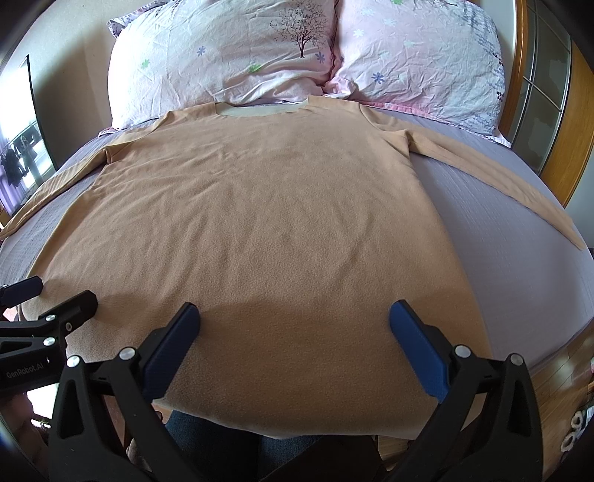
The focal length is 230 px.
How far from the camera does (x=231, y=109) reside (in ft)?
1.20

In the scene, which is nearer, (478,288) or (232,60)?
(478,288)

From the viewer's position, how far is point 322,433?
0.259ft

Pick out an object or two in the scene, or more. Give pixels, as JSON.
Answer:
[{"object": "grey-purple cover", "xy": [520, 260]}]

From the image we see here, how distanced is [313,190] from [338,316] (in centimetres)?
10.9

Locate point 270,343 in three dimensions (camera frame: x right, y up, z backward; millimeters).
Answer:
(-13, -49, -106)

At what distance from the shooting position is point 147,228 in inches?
6.18

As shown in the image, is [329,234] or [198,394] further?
[329,234]

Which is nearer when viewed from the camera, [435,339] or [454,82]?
[435,339]

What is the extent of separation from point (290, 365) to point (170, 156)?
0.27 m

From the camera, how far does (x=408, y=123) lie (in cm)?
31.8

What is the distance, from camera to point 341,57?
0.35 meters

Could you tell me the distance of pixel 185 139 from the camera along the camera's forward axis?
271 mm

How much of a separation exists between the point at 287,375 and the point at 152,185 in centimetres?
21.6

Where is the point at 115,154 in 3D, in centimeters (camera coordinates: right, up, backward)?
(-27.4, 13.5, -24.5)

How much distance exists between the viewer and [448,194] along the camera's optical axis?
0.650 ft

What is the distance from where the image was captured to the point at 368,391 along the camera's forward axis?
88mm

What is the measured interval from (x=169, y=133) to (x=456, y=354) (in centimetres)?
40.7
